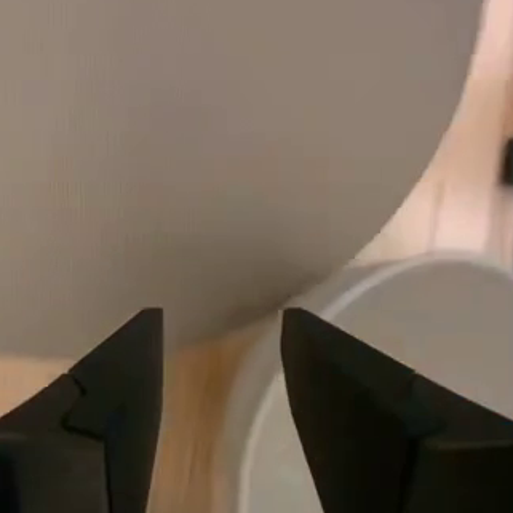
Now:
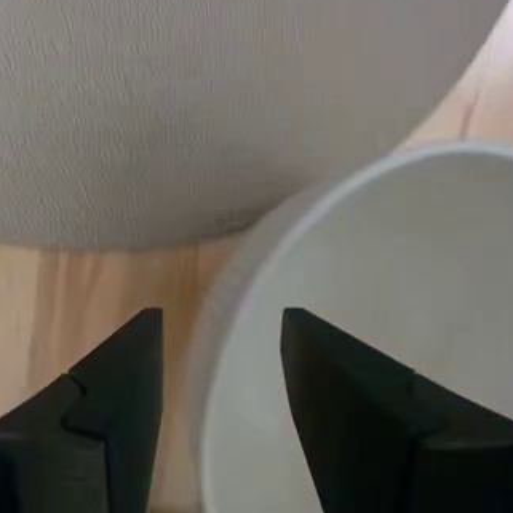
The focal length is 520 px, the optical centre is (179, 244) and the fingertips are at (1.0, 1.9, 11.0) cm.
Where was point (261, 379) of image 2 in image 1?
[292, 458]
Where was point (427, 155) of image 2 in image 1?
[411, 267]
